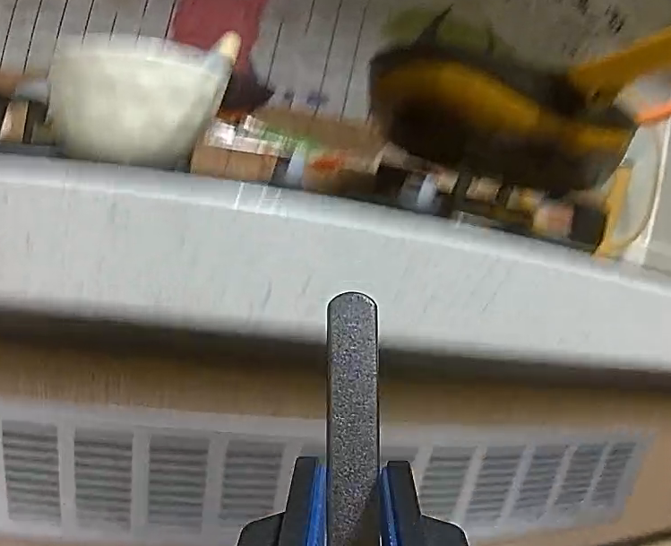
Estimate depth: pixel (187,4). Answer in millimeters.
Answer: around 711 mm
For this photo, is pixel (639,165) or pixel (16,47) closer to the camera?
Answer: pixel (16,47)
Give the 3D distance separating pixel (187,17) and pixel (130,13). Answer in millimeters.
Answer: around 84 mm
Assess if pixel (187,17) is at a larger distance from the camera than pixel (501,331). Write 1 for yes and 0 for no.
Answer: 1
Tell me the distance from the camera to pixel (130,13). Answer in millimeters.
Answer: around 689 mm
Give me the depth of pixel (376,177). Answer in millimeters.
Answer: around 657 mm
